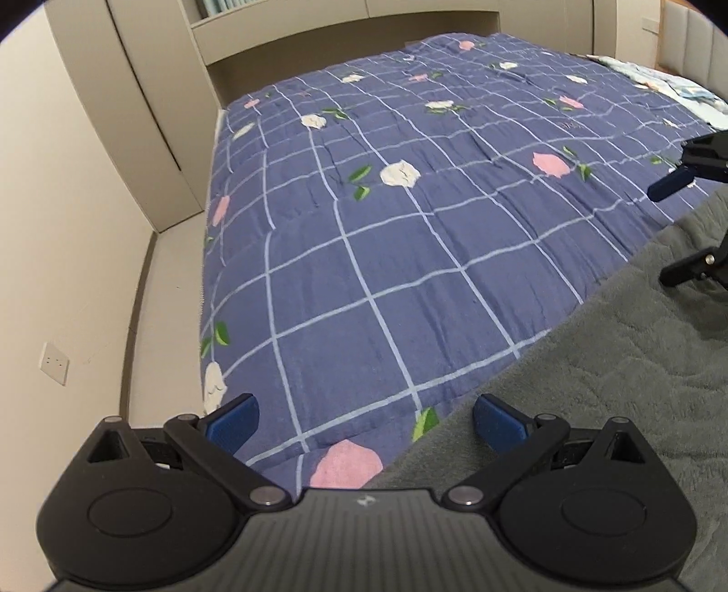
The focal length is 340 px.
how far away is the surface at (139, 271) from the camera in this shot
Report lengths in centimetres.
117.2 cm

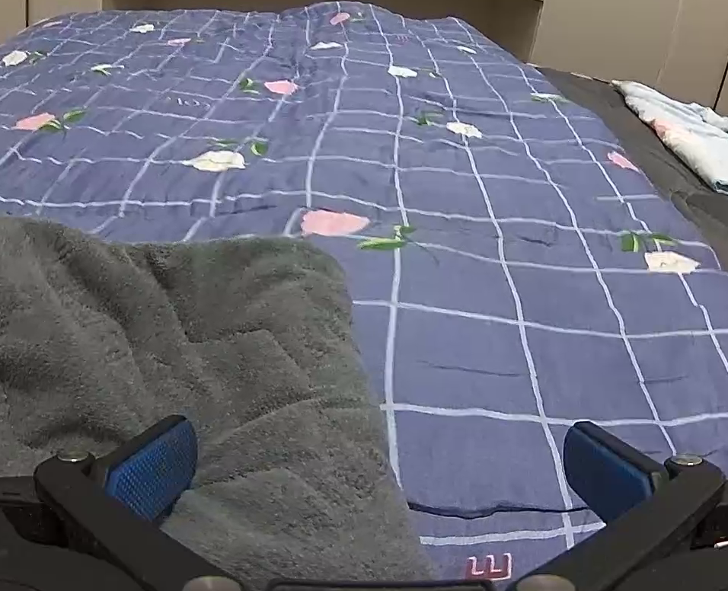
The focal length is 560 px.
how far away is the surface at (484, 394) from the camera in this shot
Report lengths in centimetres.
24.5 cm

